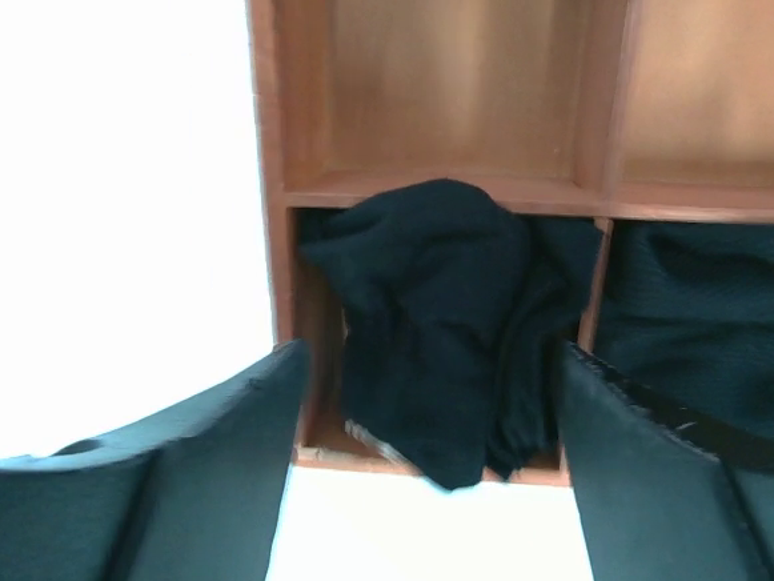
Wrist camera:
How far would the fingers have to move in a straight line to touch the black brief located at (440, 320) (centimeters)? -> The fingertips are 1.0 cm from the black brief located at (440, 320).
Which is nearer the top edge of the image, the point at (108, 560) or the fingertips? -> The fingertips are closer to the top edge than the point at (108, 560).
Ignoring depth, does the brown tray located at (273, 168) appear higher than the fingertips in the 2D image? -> Yes.
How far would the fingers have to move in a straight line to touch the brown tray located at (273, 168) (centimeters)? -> The fingertips are 6.2 cm from the brown tray located at (273, 168).
